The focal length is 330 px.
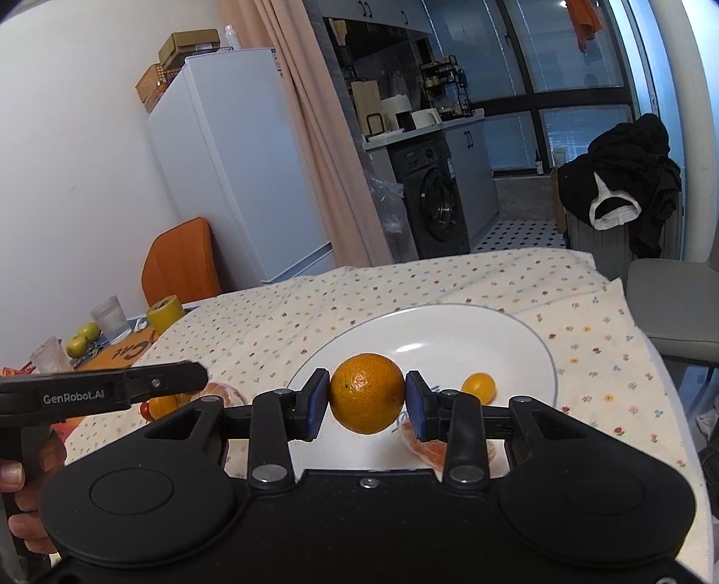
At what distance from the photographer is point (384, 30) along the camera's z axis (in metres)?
1.603

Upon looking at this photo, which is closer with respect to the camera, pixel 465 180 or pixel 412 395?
pixel 412 395

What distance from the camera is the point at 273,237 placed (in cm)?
112.0

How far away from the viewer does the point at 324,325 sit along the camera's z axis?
412 mm

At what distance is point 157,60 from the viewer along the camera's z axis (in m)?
1.068

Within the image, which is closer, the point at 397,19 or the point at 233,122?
the point at 233,122

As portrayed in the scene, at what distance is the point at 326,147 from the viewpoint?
119.4cm

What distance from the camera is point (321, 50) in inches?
42.08

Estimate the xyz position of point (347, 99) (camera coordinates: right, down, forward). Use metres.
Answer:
(-0.104, -0.904, 1.343)

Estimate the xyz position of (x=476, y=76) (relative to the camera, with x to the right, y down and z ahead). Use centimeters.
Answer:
(86.6, -179.7, 219.6)

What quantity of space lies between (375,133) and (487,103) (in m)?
1.330

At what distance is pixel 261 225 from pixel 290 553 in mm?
1138

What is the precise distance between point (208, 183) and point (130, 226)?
49.2 centimetres

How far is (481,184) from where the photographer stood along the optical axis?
90.98 inches

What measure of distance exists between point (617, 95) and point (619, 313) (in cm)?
243.0

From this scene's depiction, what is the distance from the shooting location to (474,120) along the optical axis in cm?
220.7

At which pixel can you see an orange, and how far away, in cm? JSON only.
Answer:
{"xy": [368, 399], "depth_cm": 12.6}

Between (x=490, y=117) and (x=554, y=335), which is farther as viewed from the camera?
(x=490, y=117)
